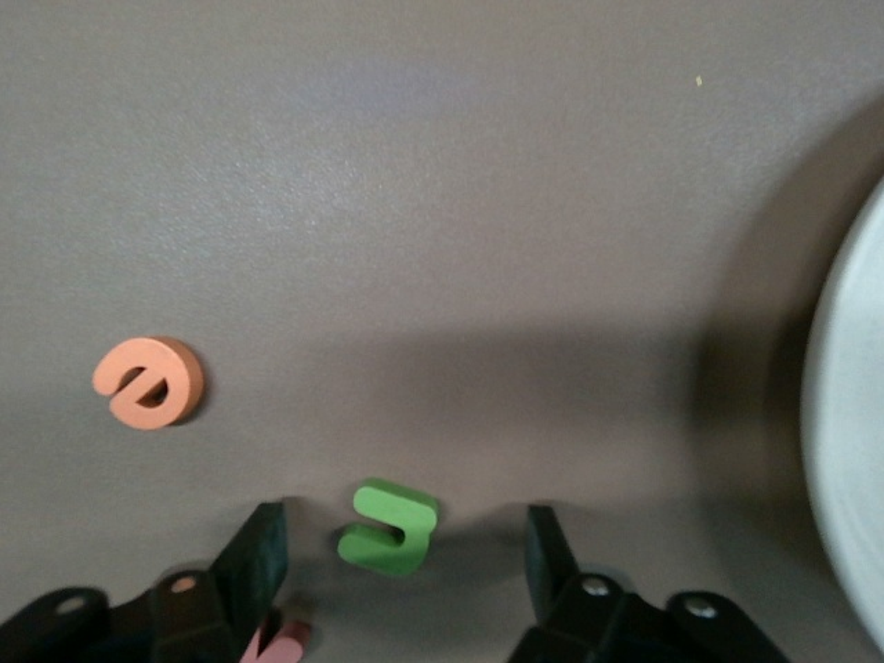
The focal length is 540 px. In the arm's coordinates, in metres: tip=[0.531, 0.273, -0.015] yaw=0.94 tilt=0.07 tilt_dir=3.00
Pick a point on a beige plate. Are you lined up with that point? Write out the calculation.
Beige plate: at (852, 456)
Where the gripper would land: (410, 528)
Gap right in the picture ≈ 0.115 m
Gap up in the picture ≈ 0.029 m
Picture right, in the arm's axes = (cos(yaw), sin(yaw)) = (cos(0.94), sin(0.94)) = (0.590, 0.808)
Picture up, in the arm's axes = (-sin(yaw), cos(yaw)) = (-0.808, 0.590)
Move = gap right · picture right + gap up · picture up = 0.115 · (0.590, 0.808) + 0.029 · (-0.808, 0.590) = (0.044, 0.110) m
New position = tip + move = (0.531, 0.273) + (0.044, 0.110) = (0.575, 0.383) m
Distance to move = √(0.044² + 0.110²) = 0.118 m
Lined up (within 0.02 m)? 0.118 ≥ 0.02, so no
